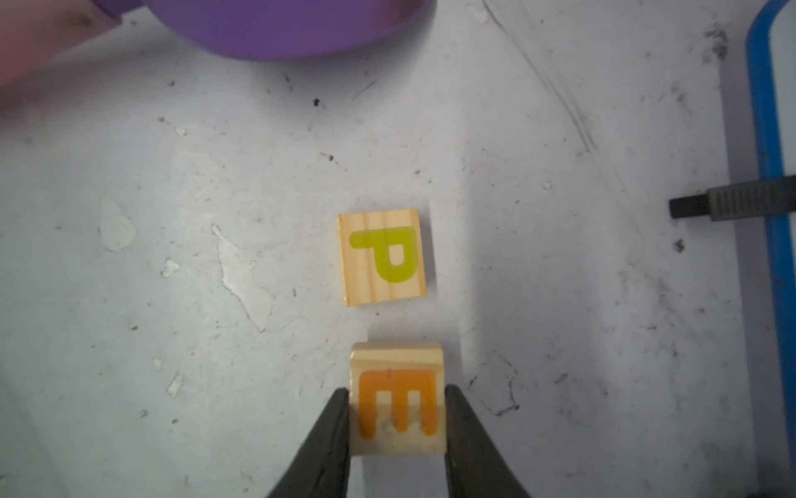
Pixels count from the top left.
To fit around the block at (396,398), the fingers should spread 1 inch.
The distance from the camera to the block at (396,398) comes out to 3 inches.
